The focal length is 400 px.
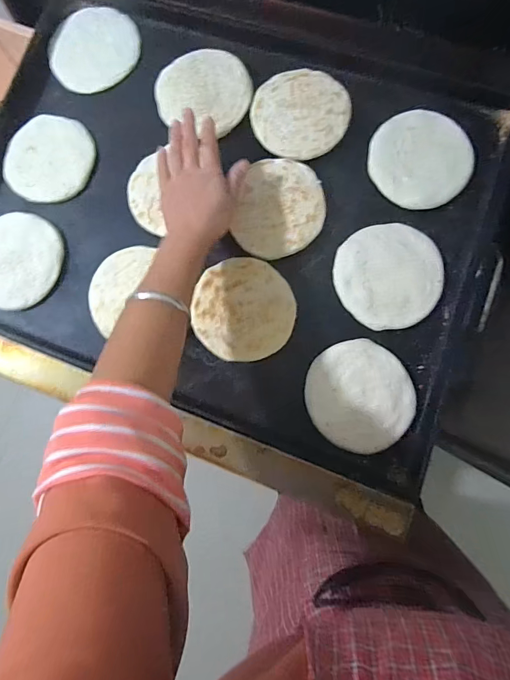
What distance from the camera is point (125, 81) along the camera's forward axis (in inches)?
20.61

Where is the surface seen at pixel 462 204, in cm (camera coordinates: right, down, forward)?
(26.1, -17.5, 51.6)

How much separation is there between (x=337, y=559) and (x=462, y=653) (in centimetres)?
29.6

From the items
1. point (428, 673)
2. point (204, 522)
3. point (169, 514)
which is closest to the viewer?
point (428, 673)

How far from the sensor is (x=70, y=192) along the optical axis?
0.511m

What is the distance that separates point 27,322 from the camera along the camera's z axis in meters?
0.516

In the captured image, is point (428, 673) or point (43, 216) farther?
point (43, 216)

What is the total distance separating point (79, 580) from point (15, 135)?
559 millimetres

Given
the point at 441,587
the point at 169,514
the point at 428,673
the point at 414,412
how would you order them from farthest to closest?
the point at 414,412 > the point at 441,587 > the point at 169,514 > the point at 428,673

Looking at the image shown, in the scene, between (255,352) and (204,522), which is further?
(204,522)

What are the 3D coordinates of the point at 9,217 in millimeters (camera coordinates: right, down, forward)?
(-331, -166, 501)

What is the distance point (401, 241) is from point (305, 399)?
228mm

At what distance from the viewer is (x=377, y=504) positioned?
18.72 inches

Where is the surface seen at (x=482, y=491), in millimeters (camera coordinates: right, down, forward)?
(647, 421, 1283)

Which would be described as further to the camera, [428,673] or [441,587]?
[441,587]

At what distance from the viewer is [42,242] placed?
50.6 cm

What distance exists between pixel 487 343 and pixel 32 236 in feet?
3.236

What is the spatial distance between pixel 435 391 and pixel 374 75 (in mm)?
412

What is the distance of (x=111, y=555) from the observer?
222 mm

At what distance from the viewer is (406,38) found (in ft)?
1.571

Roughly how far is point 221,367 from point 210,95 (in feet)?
1.187

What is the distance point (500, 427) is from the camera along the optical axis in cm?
98.1

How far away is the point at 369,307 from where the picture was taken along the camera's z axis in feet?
1.644
